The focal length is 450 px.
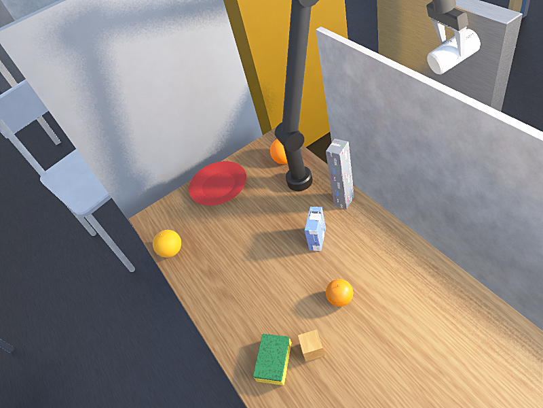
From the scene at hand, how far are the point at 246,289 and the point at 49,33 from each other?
0.776m

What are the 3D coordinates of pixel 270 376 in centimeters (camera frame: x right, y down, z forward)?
(-0.2, 34.4, 89.2)

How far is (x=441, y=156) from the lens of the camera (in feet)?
3.818

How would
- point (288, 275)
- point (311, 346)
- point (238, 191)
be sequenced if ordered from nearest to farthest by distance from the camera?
point (311, 346) → point (288, 275) → point (238, 191)

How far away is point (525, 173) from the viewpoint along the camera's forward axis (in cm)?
96.0

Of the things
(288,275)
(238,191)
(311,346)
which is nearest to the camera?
(311,346)

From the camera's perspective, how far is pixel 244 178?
129.5 centimetres

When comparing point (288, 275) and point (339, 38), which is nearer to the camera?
point (288, 275)

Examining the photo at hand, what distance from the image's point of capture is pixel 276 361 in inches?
35.78

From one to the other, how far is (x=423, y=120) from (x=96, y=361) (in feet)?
5.292

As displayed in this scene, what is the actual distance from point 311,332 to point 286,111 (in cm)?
50.7

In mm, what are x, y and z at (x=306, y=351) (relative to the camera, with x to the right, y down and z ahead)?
(70, 297, 896)

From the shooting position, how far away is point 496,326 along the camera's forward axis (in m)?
0.892

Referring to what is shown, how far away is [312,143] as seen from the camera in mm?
2485

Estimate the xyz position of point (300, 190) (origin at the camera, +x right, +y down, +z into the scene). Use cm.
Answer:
(7.9, -3.8, 122.7)

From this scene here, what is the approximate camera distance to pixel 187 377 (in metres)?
1.757

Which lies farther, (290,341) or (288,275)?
(288,275)

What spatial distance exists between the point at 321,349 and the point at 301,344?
0.042 metres

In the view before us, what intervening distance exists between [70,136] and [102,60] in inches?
9.12

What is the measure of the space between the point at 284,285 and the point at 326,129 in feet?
5.170

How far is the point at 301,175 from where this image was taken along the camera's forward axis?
1.209m

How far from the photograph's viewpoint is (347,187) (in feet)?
3.661
